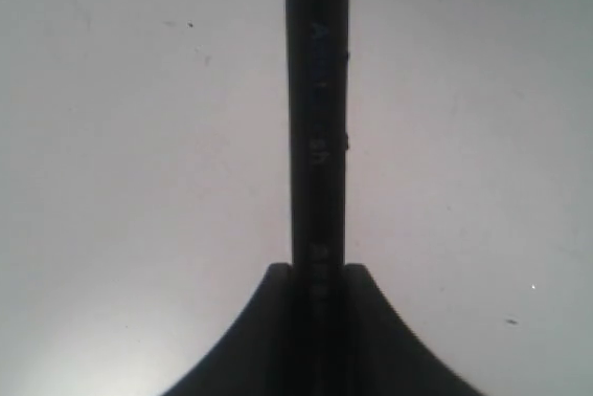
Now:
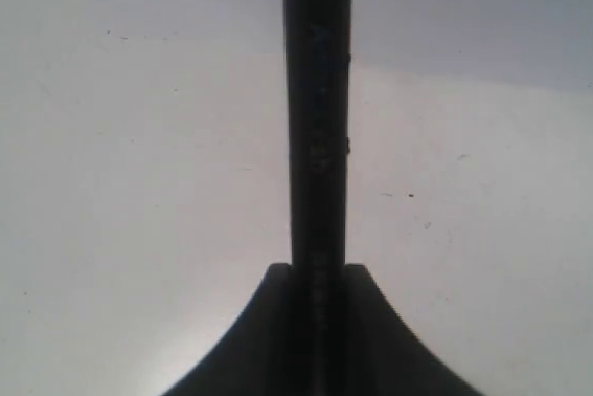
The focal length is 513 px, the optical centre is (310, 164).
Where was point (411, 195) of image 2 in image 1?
[193, 29]
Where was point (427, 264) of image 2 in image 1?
[209, 105]
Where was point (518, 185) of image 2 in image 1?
[278, 21]
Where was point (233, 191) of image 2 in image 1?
[33, 18]
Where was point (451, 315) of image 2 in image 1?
[231, 162]
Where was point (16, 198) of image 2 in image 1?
out of view
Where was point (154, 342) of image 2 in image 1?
out of view
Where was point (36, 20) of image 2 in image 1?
out of view
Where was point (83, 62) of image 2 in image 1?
out of view
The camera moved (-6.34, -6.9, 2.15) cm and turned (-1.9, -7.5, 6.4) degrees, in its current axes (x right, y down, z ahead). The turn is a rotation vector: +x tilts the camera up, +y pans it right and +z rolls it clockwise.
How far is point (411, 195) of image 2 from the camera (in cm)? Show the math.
In image 1: (193, 29)
Lens distortion: small
With the camera's turn undone = (193, 29) rotated by (1.9, 7.5, -6.4) degrees = (246, 24)
Disparity in y = 24 - 195 = -171 px
Pixels from centre = 24 - 164 = -140 px
Depth = (focal length × move down - pixels from centre × move ahead) / disparity = (513 × (-6.9) - (-140) × 2.15) / (-171) = (-3539.7 - (-301)) / (-171) = -3238.7 / (-171) = 18.9 cm
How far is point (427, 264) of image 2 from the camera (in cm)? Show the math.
In image 1: (209, 105)
Lens distortion: small
With the camera's turn undone = (209, 105) rotated by (1.9, 7.5, -6.4) degrees = (270, 97)
Disparity in y = 97 - 264 = -167 px
Pixels from centre = 97 - 164 = -67 px
Depth = (focal length × move down - pixels from centre × move ahead) / disparity = (513 × (-6.9) - (-67) × 2.15) / (-167) = (-3539.7 - (-144.05)) / (-167) = -3395.65 / (-167) = 20.3 cm
